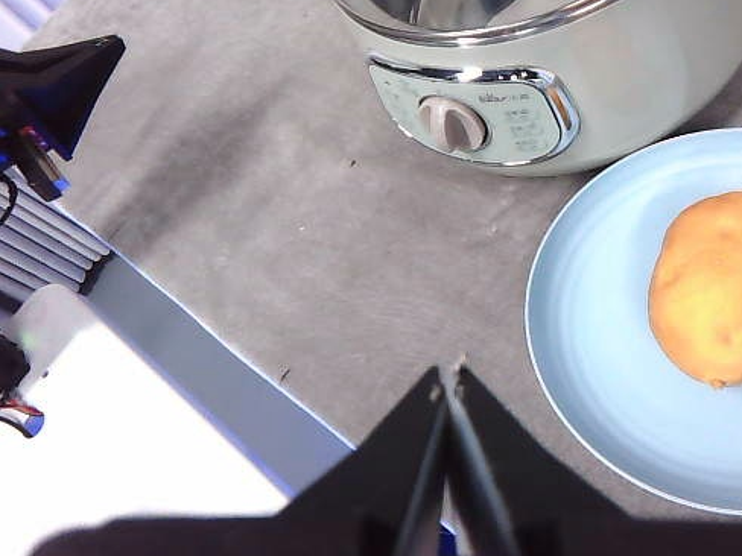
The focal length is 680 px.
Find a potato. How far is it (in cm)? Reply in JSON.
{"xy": [721, 275], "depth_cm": 30.4}
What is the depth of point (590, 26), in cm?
31.1
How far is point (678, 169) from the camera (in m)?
0.386
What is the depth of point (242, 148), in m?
0.545
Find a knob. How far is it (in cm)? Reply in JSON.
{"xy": [455, 125], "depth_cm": 36.2}
